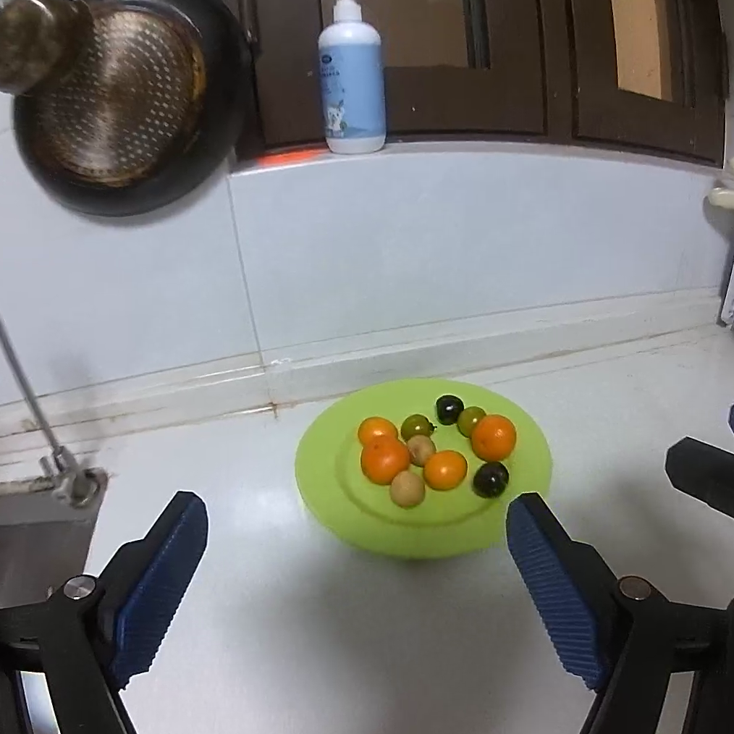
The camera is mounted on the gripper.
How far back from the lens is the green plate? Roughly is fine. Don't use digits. Thirty-two centimetres
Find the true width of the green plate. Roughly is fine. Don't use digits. Twenty-two centimetres
